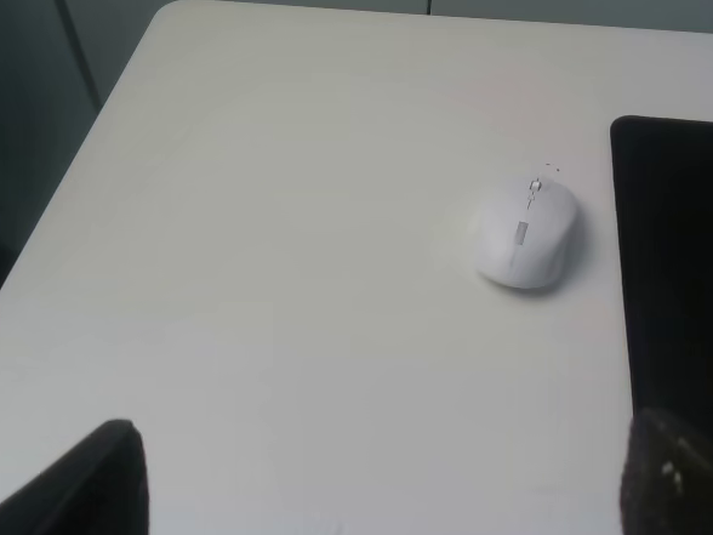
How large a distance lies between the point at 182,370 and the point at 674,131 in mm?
396

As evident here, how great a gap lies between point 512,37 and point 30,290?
442 mm

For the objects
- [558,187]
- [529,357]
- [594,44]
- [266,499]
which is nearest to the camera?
[266,499]

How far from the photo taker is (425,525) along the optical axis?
378mm

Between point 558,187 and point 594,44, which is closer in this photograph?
point 558,187

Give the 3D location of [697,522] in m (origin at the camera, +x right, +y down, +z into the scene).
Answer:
(0.042, 0.032, 0.093)

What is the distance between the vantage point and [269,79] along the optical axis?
605 millimetres

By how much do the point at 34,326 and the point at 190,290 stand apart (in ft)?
0.31

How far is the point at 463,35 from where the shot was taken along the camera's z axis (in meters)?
0.65

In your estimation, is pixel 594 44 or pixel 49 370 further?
pixel 594 44

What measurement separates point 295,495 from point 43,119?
28.38 inches

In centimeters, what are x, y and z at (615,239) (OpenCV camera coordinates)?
(17.4, -1.9, 50.0)

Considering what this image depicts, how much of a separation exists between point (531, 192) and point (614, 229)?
0.07 meters

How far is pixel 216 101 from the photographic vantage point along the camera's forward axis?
0.59 meters

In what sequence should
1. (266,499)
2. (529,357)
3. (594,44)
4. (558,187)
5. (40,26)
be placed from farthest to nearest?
1. (40,26)
2. (594,44)
3. (558,187)
4. (529,357)
5. (266,499)

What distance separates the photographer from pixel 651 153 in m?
0.54

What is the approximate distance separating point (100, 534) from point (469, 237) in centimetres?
42.4

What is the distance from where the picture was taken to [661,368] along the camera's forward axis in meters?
0.43

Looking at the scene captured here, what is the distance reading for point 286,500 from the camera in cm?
38.5

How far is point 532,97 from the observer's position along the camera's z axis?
1.949ft

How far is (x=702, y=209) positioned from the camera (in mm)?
508

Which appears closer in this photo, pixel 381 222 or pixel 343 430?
pixel 343 430

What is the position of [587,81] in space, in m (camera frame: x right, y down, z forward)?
(0.189, -0.152, 0.607)
